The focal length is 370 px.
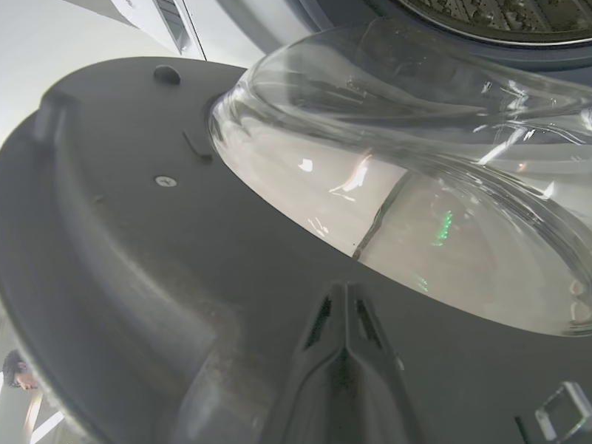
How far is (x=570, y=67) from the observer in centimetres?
31.8

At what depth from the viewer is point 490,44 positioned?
35.9cm

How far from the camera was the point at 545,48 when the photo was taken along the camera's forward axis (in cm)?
33.5

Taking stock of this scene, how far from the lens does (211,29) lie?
0.397 m

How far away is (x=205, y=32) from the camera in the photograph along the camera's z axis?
16.04 inches
